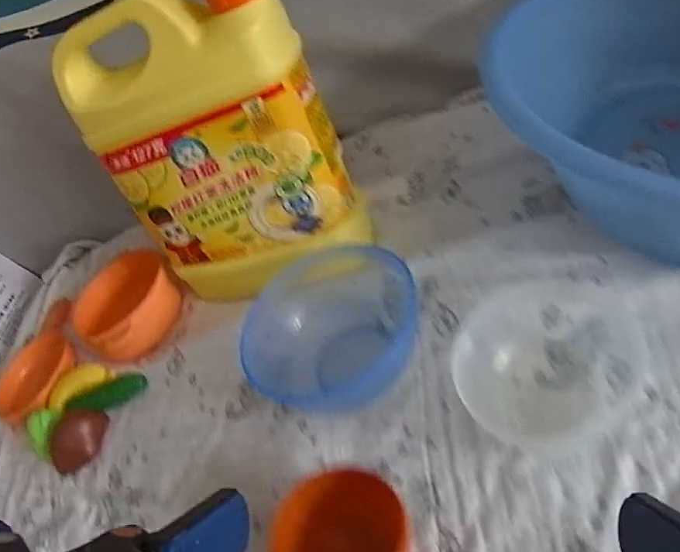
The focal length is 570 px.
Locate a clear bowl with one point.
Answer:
(546,374)

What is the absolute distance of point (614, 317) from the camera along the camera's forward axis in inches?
11.41

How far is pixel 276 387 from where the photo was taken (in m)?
0.306

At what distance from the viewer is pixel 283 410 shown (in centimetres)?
33.5

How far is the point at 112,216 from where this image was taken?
0.593 m

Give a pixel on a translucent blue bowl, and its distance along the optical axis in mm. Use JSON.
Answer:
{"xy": [329, 327], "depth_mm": 367}

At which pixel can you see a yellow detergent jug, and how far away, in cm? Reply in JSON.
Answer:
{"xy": [213, 149], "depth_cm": 33.2}

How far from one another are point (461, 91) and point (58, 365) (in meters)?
0.393

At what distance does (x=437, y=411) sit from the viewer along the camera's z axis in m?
0.296

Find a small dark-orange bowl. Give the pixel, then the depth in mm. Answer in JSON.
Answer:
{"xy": [341, 536], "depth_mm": 256}

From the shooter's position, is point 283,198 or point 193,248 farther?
point 193,248

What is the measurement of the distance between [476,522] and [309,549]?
0.081m

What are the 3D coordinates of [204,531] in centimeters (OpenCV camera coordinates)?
(-2.9, 5.1, 10.7)

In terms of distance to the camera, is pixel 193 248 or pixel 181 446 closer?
pixel 181 446

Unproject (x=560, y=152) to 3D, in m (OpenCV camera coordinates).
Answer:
(0.102, -0.061, 0.256)

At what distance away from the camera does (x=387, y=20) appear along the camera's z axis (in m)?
0.431

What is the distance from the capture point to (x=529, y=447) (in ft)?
0.856

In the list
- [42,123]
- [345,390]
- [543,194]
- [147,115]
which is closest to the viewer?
[345,390]

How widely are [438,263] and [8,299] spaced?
55.1 cm

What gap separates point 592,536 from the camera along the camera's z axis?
0.718ft

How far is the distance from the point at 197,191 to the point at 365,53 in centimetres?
18.7
